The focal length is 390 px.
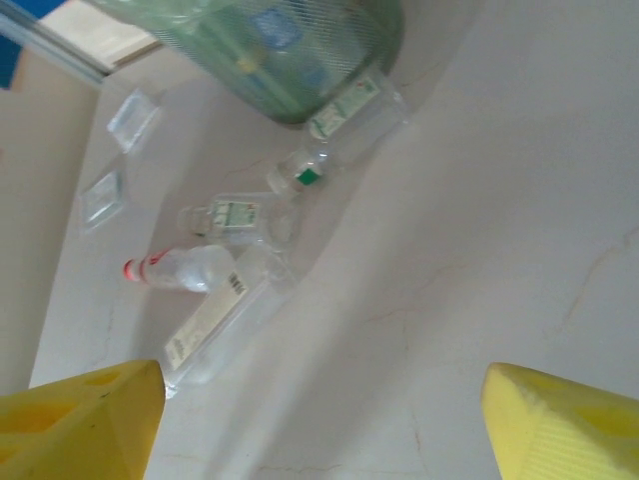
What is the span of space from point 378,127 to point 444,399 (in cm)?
26.7

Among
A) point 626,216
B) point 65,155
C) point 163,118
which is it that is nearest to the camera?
point 626,216

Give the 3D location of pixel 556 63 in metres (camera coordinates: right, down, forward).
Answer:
(0.216, -0.159, 0.350)

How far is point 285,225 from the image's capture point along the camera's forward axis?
1.412 feet

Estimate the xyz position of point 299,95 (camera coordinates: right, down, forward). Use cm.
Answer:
(-2.0, -15.5, 42.1)

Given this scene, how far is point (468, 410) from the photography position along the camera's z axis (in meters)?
0.32

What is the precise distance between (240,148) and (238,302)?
23.9 centimetres

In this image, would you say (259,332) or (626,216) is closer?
(626,216)

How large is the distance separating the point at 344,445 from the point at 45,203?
729 millimetres

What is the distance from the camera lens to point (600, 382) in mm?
277

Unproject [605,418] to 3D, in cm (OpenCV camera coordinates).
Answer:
(5.3, 3.3, 7.1)

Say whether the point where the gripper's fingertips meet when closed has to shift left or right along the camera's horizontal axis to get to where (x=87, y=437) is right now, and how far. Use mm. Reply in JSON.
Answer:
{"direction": "left", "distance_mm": 40}

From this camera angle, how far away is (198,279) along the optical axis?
0.43 metres

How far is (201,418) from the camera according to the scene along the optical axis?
0.45 metres

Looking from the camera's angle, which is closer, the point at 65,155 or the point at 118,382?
the point at 118,382

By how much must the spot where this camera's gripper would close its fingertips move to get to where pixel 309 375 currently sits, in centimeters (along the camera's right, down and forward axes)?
(-1.0, 10.3, 30.2)

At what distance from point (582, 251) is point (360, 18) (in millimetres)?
280

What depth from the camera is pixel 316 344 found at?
40.1cm

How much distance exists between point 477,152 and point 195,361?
354 mm

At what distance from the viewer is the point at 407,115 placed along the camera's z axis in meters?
0.41

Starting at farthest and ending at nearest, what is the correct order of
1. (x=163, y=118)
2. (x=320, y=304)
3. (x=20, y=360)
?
(x=20, y=360)
(x=163, y=118)
(x=320, y=304)

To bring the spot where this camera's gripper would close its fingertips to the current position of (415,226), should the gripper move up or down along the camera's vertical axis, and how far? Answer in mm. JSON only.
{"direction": "up", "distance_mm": 47}

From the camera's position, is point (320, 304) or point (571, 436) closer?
point (571, 436)

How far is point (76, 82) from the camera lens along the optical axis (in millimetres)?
822

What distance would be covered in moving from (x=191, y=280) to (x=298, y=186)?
0.16 metres

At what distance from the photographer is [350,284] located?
1.308 ft

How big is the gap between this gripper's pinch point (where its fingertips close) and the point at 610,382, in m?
0.28
